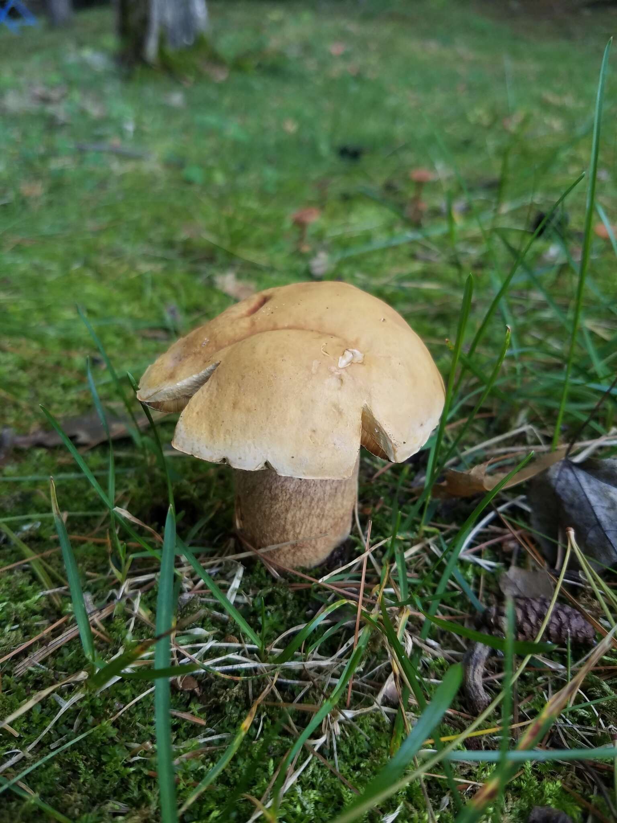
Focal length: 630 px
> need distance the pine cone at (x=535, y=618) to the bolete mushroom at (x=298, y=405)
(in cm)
About 10.6 centimetres
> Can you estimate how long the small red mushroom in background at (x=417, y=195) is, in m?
About 0.042 metres
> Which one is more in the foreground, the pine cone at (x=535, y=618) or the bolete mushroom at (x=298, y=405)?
The bolete mushroom
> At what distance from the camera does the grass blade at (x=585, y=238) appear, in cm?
About 21.7 centimetres
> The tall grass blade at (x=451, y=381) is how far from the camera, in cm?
About 21.5 centimetres
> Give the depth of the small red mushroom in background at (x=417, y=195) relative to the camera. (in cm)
About 47.6 centimetres
